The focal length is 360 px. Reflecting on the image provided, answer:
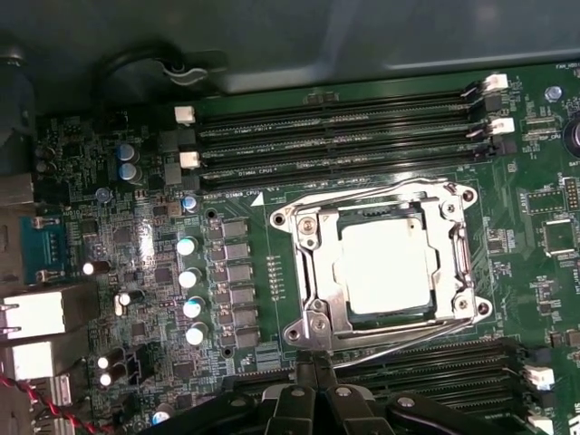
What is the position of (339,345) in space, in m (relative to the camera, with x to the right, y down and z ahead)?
(0.023, 0.059, 0.171)

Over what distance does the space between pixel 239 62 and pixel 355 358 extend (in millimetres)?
146

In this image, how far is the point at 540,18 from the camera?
5.66 inches

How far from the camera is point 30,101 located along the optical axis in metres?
0.135

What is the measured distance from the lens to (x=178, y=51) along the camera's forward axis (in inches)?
5.53

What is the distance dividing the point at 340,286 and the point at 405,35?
11.1 centimetres

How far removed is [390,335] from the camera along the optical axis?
0.171 metres

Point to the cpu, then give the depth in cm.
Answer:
[388,265], 16.7 cm

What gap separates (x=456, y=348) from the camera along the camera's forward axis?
0.172 metres

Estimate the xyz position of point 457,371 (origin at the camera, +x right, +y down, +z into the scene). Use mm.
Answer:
(81, 72, 172)

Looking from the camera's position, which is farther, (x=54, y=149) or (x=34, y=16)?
(x=54, y=149)

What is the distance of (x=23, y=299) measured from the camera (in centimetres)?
13.9

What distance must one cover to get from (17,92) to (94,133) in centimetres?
3.3

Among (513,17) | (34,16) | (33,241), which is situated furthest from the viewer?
(33,241)

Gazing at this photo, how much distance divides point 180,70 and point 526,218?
17.8 centimetres

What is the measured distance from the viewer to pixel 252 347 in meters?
0.171

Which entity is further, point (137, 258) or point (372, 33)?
point (137, 258)

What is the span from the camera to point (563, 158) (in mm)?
180
